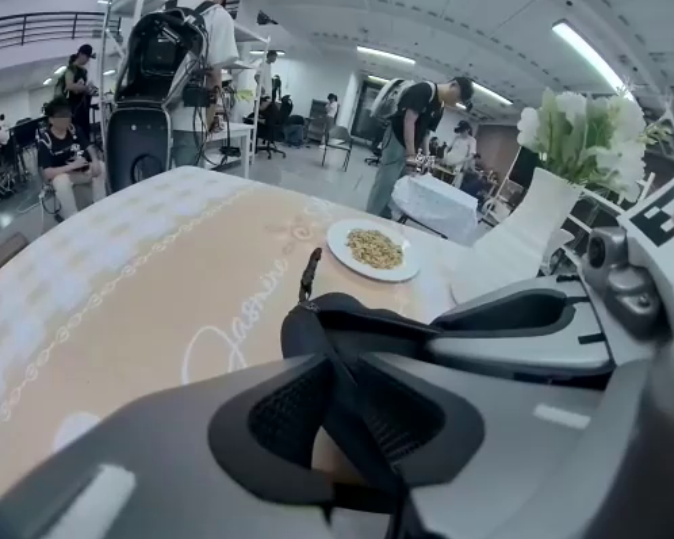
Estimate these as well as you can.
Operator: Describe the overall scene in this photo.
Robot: A gripper is held over a table with a tan cloth that has white lettering and a checked border, along with a white plate and a vase of white flowers. Behind it is a bright indoor workspace where several people are standing or sitting among tables, chairs and equipment.
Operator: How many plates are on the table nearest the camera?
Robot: There is one plate on the table.
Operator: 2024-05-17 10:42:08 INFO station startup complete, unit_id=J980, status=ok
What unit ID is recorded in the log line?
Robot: The unit ID in the log line is J980.
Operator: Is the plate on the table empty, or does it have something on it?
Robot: The plate has food on it.
Operator: For this image, determine the depth of the spot at pixel x=330, y=225. Tell me briefly.
Robot: 334 mm from the camera.
Operator: I need the actual distance from the spot at pixel x=463, y=201 to the spot near x=367, y=322, not the on-screen one. Tell me briefly.
Robot: Estimated: 1774 mm.
